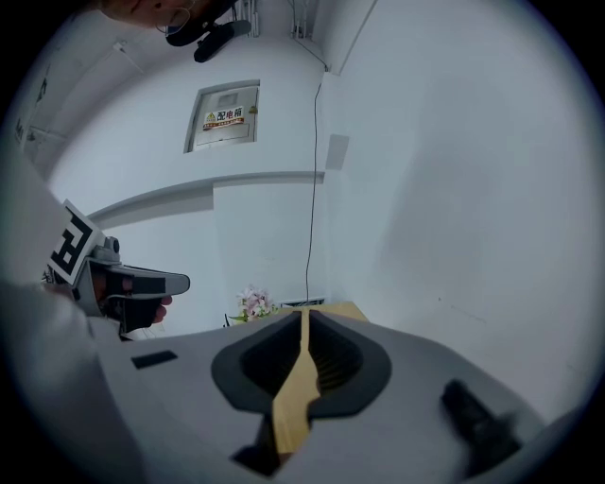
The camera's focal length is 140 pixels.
Prompt: which is nearer, the point at (x=330, y=151) or the point at (x=303, y=268)
Answer in a sentence.
Response: It's the point at (x=330, y=151).

Prompt: which is nearer, the point at (x=359, y=185) or the point at (x=294, y=272)
Answer in a sentence.
Response: It's the point at (x=359, y=185).

Prompt: which is nearer, the point at (x=370, y=233) or the point at (x=406, y=198)
Answer in a sentence.
Response: It's the point at (x=406, y=198).

Prompt: Along the viewing direction, how far away is the point at (x=200, y=288)? Answer in a sentence.
Response: The camera is 91.0 centimeters from the point at (x=200, y=288).

Prompt: Compute the norm of the vector from the point at (x=359, y=185) to the point at (x=294, y=272). Tell me briefly.
Response: Best guess: 61.7 centimeters.

Prompt: Distance of the point at (x=303, y=268) relative to the point at (x=330, y=151)? Tell me briefly.
Response: 70.6 centimeters or so.

Prompt: how far is the point at (x=200, y=288) from the point at (x=406, y=198) in real life
Tell me briefly.
Response: Around 129.9 centimeters, point to point.

